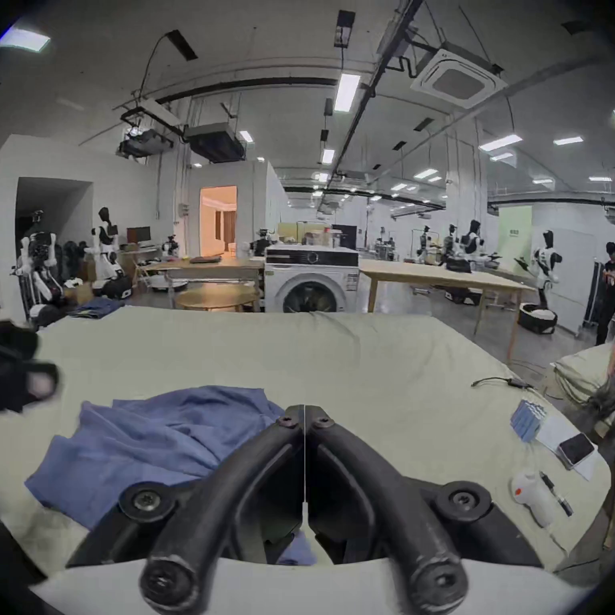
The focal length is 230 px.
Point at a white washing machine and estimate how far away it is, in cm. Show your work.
Position in the image: (305, 278)
Endpoints: (265, 277), (357, 279)
Span in pixels = √((357 - 265)² + (279 - 277)²) = 92 px
True span ≈ 57.4 cm
Depth = focal length · true span / span in pixels = 230 · 57.4 / 92 = 143.5 cm
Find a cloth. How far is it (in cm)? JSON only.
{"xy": [172, 439], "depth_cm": 30.1}
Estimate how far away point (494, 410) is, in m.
0.39
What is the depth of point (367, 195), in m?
6.87
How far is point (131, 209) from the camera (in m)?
4.11
